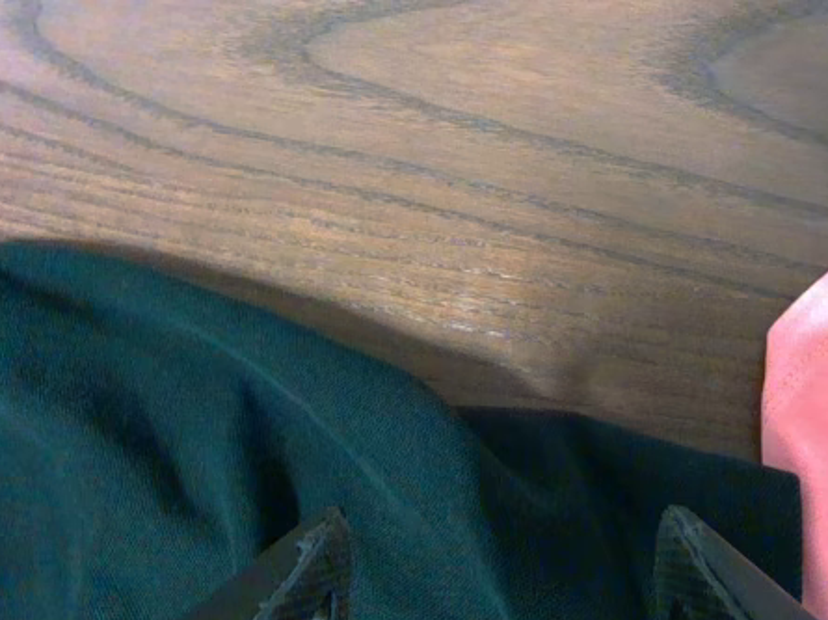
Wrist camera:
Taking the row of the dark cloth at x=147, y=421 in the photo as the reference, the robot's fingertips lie below it.
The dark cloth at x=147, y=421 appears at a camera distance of 16.8 cm.
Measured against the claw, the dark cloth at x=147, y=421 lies left.
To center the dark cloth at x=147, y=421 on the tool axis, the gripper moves 10.0 cm to the left and 2.1 cm down.
